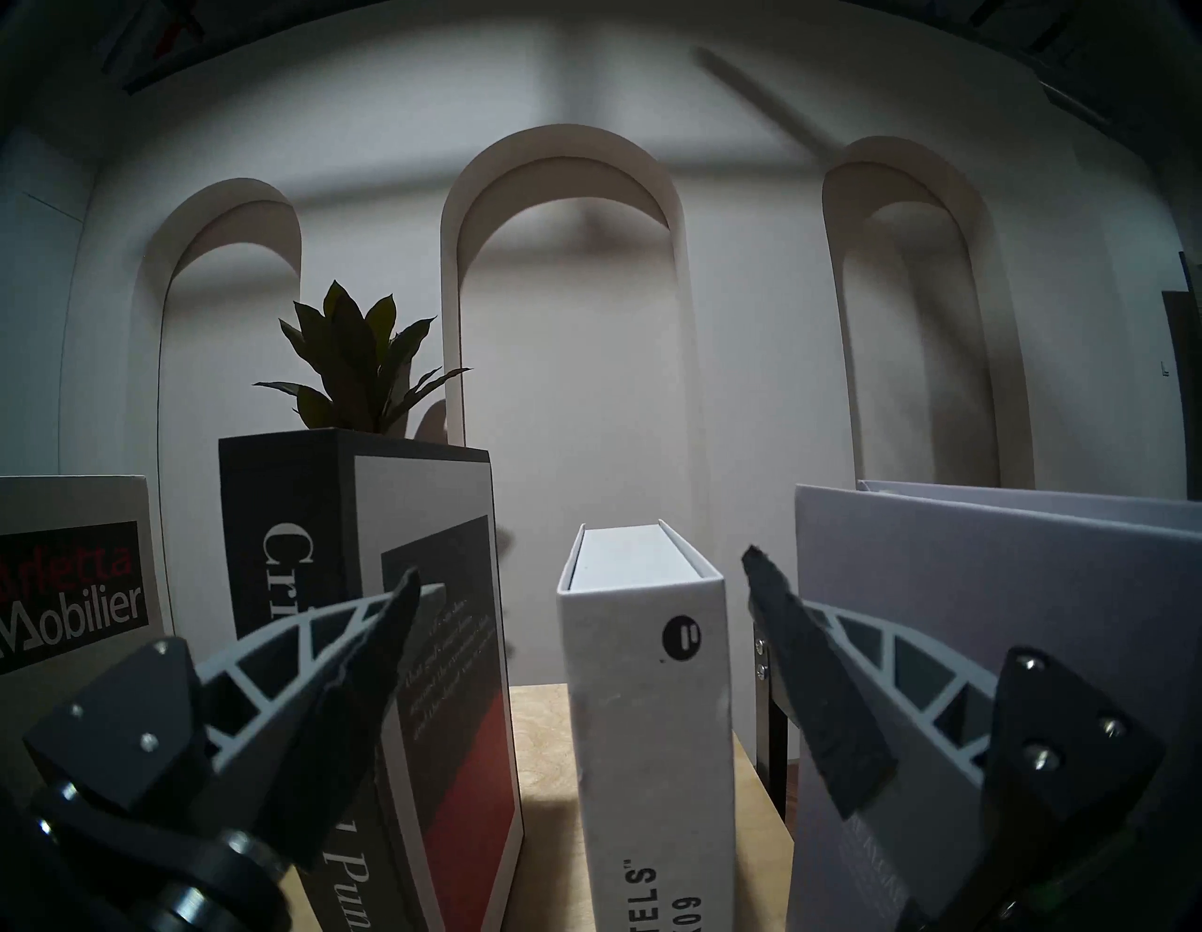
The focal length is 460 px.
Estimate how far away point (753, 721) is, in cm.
141.9
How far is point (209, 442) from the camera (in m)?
1.56
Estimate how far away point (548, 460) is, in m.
1.60
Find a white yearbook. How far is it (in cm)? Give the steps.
Pixel: (643, 682)
Endpoints: (571, 733), (731, 724)
Apparent span = √((731 − 571)² + (733 − 724)²) = 160 px
Real span ≈ 4.5 cm
Distance from the camera = focal length × real span ÷ apparent span = 460 × 4.5 ÷ 160 = 12.9 cm
